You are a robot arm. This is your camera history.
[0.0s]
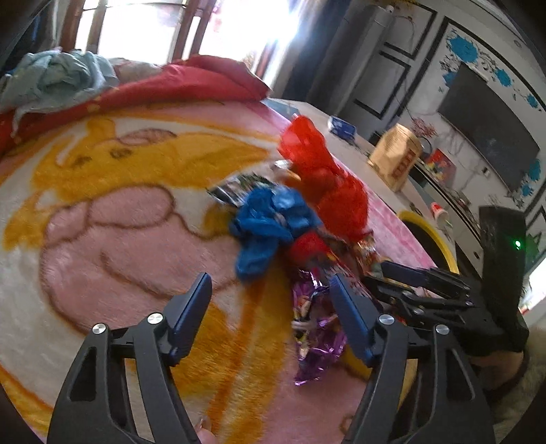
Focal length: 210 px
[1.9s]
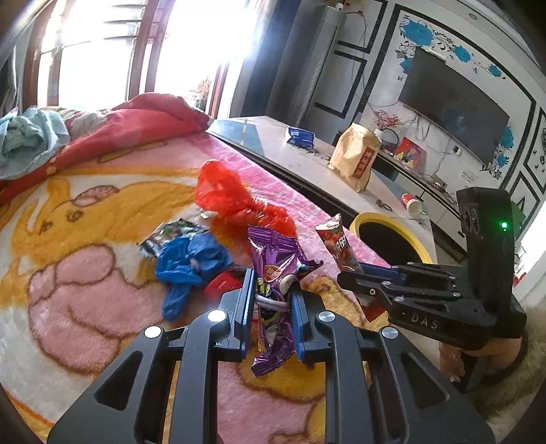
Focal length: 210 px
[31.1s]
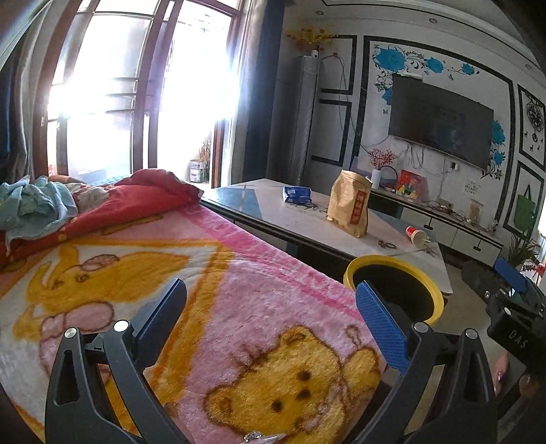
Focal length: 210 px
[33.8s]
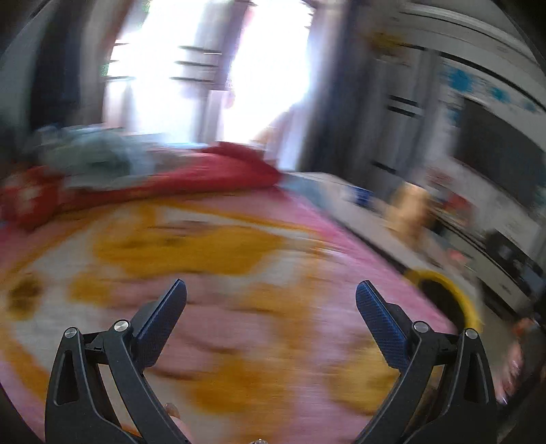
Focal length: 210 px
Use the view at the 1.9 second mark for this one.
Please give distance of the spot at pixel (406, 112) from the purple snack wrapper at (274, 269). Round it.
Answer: approx. 96 inches
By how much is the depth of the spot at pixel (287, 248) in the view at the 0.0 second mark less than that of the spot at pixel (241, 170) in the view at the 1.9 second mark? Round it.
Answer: 9 inches
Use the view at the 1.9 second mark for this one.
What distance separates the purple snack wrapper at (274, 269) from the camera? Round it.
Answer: approx. 4 inches
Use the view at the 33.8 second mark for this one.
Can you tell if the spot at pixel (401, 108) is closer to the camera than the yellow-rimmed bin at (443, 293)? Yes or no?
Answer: no
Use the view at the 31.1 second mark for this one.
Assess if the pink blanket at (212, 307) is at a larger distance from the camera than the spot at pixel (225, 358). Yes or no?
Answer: yes
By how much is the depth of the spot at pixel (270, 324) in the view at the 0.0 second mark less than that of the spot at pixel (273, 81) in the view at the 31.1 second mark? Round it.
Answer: 67 inches
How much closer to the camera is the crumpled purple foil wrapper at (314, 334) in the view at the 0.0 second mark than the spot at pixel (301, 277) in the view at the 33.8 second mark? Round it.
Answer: 7 inches
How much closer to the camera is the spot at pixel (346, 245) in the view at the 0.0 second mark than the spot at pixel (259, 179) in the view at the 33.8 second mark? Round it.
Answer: 14 inches
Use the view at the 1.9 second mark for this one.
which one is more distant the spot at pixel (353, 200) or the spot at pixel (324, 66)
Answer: the spot at pixel (324, 66)
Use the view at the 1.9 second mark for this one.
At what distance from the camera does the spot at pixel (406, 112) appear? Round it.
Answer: approx. 65 inches
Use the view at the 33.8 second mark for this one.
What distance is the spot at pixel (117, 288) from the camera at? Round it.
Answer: approx. 8 inches
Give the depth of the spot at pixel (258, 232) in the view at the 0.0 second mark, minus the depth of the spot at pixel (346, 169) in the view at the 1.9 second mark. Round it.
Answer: -27 inches
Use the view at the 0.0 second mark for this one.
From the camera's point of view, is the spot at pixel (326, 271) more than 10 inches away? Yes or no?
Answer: no
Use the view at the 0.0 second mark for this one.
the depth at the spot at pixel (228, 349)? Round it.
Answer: approx. 4 inches
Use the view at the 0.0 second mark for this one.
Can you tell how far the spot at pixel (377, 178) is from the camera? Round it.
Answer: approx. 31 inches
